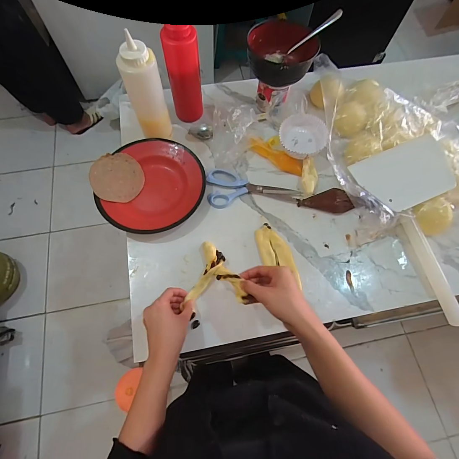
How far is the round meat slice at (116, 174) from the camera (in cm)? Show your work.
Opposite edges: (88, 177), (144, 177)
True span across the line of sight ≈ 11.4 cm
Apparent span = 144 − 88 = 56 px
Focal length ≈ 270 px
Distance from the camera = focal length × true span ÷ apparent span = 270 × 11.4 ÷ 56 = 55.0 cm
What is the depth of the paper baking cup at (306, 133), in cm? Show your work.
Opposite edges: (278, 135), (328, 135)
True span across the line of sight ≈ 10.6 cm
Apparent span = 328 − 278 = 50 px
Distance from the camera = focal length × true span ÷ apparent span = 270 × 10.6 ÷ 50 = 57.2 cm
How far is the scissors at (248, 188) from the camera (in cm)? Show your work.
Opposite edges: (207, 198), (300, 192)
True span across the line of sight ≈ 19.2 cm
Apparent span = √((300 − 207)² + (198 − 192)²) = 93 px
Distance from the camera = focal length × true span ÷ apparent span = 270 × 19.2 ÷ 93 = 55.7 cm
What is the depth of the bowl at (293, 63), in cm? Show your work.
Opposite edges: (247, 49), (320, 49)
True span across the line of sight ≈ 14.9 cm
Apparent span = 320 − 247 = 73 px
Distance from the camera = focal length × true span ÷ apparent span = 270 × 14.9 ÷ 73 = 55.1 cm
